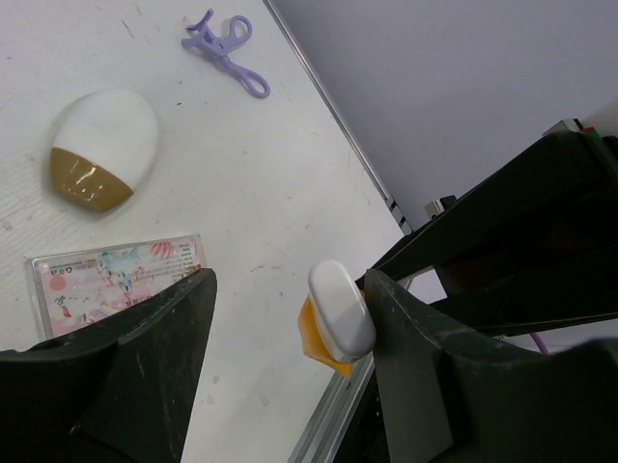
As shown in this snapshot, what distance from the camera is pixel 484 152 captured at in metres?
0.491

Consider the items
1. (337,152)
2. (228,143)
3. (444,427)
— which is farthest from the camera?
(337,152)

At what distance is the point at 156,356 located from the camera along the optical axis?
0.308ft

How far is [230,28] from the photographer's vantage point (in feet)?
1.265

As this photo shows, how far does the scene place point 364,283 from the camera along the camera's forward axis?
160 millimetres

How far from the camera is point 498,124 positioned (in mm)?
463

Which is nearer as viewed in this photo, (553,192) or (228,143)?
(553,192)

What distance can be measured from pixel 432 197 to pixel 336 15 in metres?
0.280

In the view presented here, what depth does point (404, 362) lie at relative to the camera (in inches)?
3.63

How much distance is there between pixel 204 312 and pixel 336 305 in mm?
48

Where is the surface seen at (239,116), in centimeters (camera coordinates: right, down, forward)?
(-6.2, -11.9, 37.7)

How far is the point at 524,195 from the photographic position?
135 mm

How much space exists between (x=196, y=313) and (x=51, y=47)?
0.845 ft

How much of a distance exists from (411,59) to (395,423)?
1.512ft

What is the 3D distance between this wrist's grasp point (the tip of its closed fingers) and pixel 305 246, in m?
0.255

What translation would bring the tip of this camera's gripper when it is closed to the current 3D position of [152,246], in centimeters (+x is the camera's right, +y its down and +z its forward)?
(-10.4, -0.9, 12.6)

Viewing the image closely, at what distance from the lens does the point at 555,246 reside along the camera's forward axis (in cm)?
14.1

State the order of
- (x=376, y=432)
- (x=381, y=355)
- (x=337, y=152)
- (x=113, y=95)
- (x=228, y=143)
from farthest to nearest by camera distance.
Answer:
(x=337, y=152), (x=376, y=432), (x=228, y=143), (x=113, y=95), (x=381, y=355)

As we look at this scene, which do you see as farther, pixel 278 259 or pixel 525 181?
pixel 278 259

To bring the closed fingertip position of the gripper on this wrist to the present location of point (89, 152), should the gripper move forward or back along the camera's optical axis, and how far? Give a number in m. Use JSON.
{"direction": "forward", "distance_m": 0.098}

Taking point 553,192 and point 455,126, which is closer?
point 553,192

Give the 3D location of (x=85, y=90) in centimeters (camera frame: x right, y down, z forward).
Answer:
(-16.0, -10.8, 27.8)

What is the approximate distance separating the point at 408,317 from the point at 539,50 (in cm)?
43.9

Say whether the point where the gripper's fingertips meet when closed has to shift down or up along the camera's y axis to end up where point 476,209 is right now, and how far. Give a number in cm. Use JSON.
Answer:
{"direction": "up", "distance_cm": 2.7}

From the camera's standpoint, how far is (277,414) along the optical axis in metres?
0.338

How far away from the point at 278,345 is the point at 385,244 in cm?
22.5

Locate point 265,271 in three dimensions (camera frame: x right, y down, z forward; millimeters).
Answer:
(-35, 34, 360)
